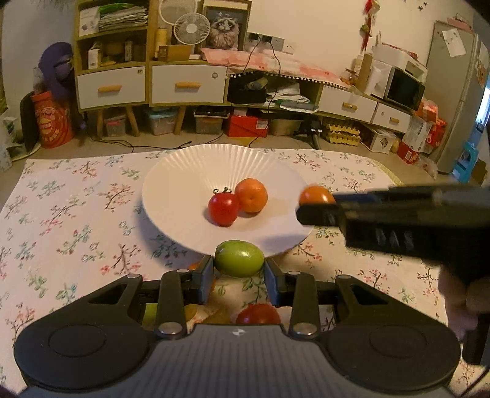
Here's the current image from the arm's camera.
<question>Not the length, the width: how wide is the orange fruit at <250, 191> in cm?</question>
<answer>3.5 cm</answer>
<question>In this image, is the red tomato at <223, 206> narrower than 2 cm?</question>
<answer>no</answer>
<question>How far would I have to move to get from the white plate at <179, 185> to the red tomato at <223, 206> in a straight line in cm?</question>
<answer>7.2 cm</answer>
